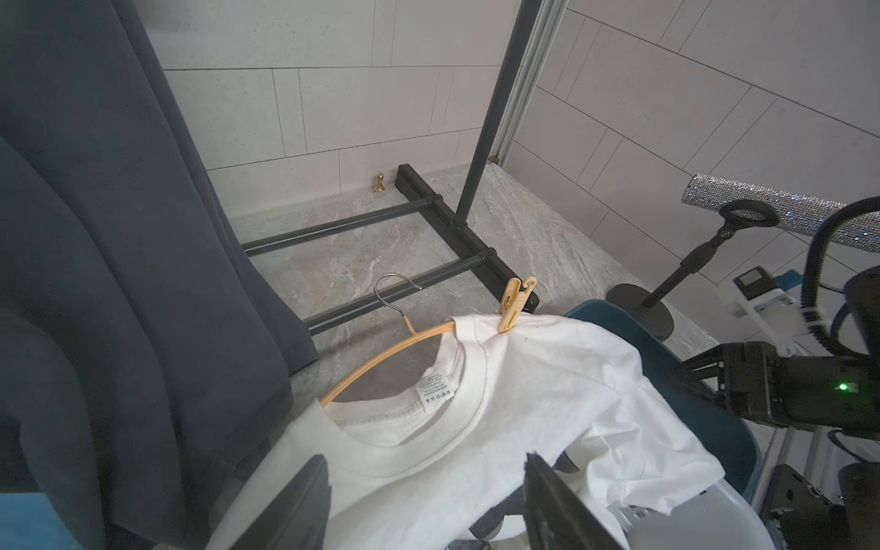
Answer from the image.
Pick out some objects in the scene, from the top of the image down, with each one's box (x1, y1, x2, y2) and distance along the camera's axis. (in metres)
black metal clothes rack: [242, 0, 541, 336], 0.511 m
dark gray garment: [0, 0, 317, 547], 0.203 m
wooden clothes hanger: [319, 273, 537, 407], 0.313 m
yellow clothespin: [498, 276, 537, 333], 0.313 m
black round-base stand: [605, 284, 674, 341], 0.523 m
teal laundry basket: [566, 300, 761, 501], 0.380 m
white t-shirt: [208, 314, 724, 550], 0.223 m

